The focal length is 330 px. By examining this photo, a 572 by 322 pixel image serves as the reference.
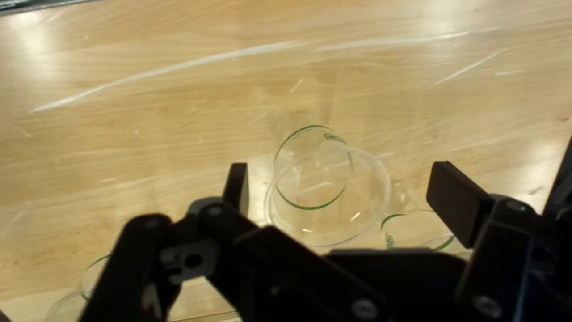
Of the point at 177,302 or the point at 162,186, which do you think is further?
the point at 177,302

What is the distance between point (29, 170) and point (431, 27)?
15.29 inches

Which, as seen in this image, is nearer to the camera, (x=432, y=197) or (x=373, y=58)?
(x=432, y=197)

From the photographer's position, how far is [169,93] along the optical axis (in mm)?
288

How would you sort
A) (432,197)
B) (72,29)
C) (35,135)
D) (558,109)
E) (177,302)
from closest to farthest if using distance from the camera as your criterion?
(432,197), (72,29), (35,135), (558,109), (177,302)

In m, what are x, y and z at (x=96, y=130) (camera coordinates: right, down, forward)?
(-0.171, -0.028, 0.296)

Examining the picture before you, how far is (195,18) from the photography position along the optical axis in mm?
262

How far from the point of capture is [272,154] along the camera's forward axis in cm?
32.9

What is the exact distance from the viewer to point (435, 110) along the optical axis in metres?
0.328

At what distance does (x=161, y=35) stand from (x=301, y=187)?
19.5 centimetres

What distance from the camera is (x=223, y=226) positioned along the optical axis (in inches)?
4.10

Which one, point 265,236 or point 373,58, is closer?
point 265,236

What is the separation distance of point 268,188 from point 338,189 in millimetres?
77

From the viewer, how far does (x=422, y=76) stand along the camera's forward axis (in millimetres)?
309

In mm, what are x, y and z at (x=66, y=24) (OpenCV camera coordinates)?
(-170, -107, 254)

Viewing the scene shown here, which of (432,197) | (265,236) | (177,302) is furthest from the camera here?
(177,302)

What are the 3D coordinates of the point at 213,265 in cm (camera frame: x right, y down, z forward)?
(-2.6, 3.7, 11.6)

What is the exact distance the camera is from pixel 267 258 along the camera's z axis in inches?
3.31

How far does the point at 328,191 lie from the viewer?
0.359 meters

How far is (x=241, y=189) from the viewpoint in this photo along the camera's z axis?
0.422ft

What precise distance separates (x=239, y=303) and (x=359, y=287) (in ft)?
0.153

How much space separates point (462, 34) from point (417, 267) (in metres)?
0.279

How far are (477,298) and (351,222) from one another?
321mm
